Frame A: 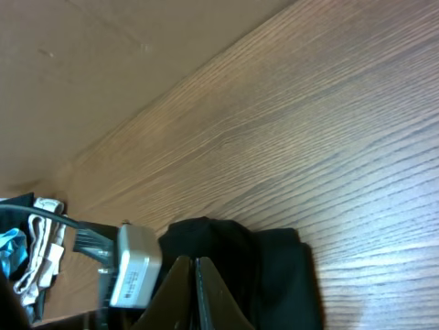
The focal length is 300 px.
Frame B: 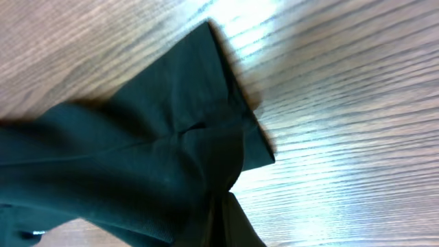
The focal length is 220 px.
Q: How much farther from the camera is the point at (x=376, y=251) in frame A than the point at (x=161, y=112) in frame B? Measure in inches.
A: 4.4 inches
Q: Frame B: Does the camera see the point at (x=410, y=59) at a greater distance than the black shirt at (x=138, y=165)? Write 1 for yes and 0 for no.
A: 0
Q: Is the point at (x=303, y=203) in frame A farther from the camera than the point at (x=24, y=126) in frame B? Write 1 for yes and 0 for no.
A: 1
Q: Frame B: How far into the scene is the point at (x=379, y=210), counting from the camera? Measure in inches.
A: roughly 8.8 inches
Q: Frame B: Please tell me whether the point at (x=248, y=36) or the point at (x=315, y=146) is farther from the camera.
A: the point at (x=315, y=146)
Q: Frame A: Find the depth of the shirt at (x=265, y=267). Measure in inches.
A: roughly 14.5 inches
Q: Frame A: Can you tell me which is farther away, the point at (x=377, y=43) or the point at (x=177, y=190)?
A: the point at (x=177, y=190)
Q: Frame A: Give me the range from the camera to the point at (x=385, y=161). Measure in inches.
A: roughly 13.7 inches
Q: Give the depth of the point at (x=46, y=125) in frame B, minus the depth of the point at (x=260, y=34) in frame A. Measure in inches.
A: -8.9 inches
